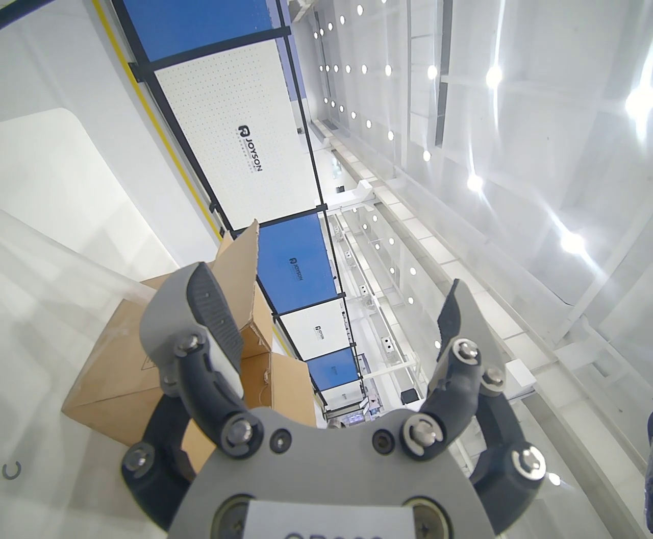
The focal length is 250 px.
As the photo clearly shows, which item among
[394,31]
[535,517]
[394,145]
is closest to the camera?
[535,517]

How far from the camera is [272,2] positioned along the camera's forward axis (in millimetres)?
1604

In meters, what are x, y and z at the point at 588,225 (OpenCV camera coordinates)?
(3.766, -0.654, 3.331)

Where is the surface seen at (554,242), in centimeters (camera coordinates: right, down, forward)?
(371.1, -45.3, 392.1)

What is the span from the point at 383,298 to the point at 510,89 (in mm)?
5502

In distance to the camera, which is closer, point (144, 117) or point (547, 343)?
point (144, 117)

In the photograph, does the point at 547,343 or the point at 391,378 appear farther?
the point at 391,378

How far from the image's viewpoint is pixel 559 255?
3.909 meters

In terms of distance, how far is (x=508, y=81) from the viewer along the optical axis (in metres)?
3.626

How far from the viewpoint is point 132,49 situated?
157.0cm

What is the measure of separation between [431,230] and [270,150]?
5.361m

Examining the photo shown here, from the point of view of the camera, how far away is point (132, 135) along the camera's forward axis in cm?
148.7

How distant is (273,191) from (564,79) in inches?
163.09

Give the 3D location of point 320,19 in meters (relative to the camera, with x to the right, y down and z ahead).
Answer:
(-0.417, -7.599, 6.946)

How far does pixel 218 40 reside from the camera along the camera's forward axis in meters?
1.669

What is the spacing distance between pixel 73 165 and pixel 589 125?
485.9 cm

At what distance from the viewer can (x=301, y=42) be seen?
721.8cm

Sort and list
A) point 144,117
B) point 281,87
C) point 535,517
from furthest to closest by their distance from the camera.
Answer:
point 535,517 → point 281,87 → point 144,117

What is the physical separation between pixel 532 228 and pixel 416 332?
3.894 metres

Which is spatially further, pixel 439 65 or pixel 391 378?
pixel 391 378

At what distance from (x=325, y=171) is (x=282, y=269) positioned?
221.09 inches

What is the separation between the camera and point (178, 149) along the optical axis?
2051 mm

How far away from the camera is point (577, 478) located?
12.512ft
